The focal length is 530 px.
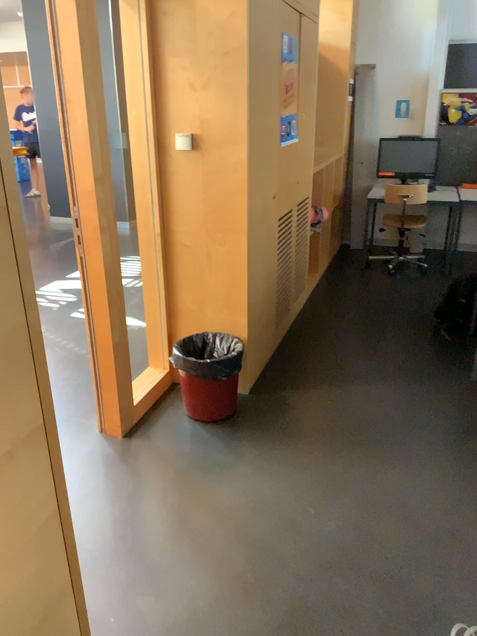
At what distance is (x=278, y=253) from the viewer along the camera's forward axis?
3479 millimetres

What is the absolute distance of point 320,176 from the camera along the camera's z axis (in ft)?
15.9

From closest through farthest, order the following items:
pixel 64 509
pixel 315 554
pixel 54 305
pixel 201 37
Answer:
pixel 64 509 < pixel 315 554 < pixel 201 37 < pixel 54 305

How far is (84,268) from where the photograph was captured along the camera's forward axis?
235 centimetres

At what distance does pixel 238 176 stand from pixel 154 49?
0.70 metres

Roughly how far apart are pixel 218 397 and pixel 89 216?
1111 mm

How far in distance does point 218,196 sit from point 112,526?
1.60 metres

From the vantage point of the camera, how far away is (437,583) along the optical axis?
5.95 feet

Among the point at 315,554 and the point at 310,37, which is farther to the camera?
the point at 310,37

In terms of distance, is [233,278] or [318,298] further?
[318,298]

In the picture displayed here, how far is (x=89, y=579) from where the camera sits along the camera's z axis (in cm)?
184

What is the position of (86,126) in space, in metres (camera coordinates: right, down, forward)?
(-0.60, -0.74, 2.12)

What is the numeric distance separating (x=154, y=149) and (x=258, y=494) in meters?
1.73

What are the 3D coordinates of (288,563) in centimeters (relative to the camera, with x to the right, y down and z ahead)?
(18, 91, 190)

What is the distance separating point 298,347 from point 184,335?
93cm

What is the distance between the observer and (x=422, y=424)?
272 cm

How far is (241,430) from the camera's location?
269cm

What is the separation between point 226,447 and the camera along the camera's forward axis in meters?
2.55

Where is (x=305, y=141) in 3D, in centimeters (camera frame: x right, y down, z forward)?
(46, -116, 361)

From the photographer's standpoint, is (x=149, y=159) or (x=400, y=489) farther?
(x=149, y=159)

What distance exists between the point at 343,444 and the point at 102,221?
153 cm

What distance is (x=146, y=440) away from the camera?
2.61 meters

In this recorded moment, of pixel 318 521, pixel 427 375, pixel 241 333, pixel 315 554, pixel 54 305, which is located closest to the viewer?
pixel 315 554
